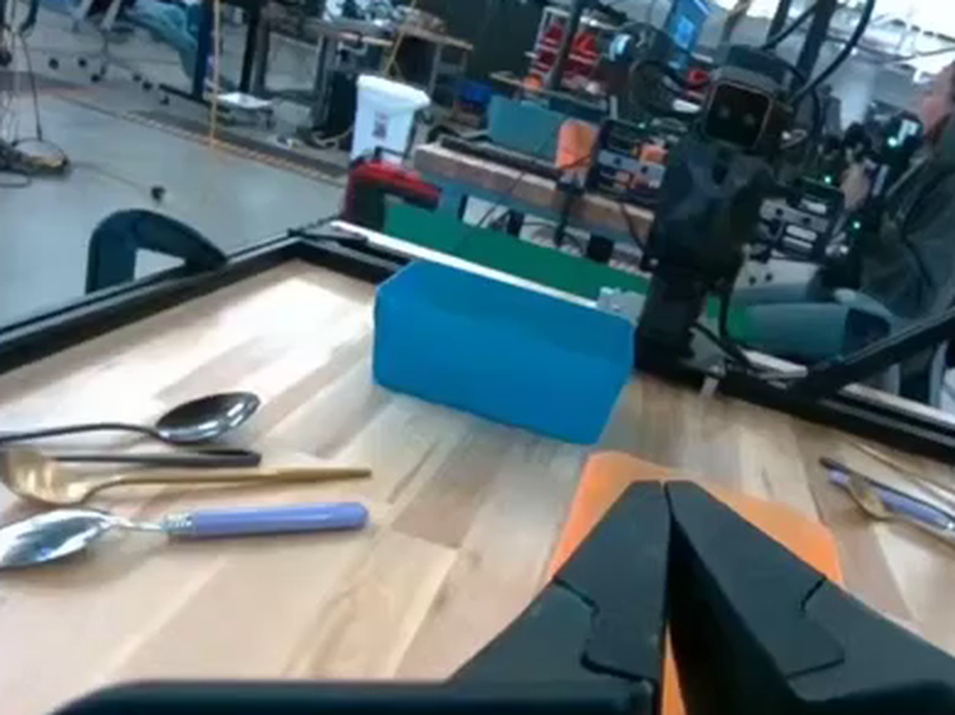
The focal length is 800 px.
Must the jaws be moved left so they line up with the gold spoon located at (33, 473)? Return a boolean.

True

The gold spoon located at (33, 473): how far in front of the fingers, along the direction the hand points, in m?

0.216 meters forward.

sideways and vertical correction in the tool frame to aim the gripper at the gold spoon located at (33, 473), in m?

0.260 meters left, 0.102 meters down.

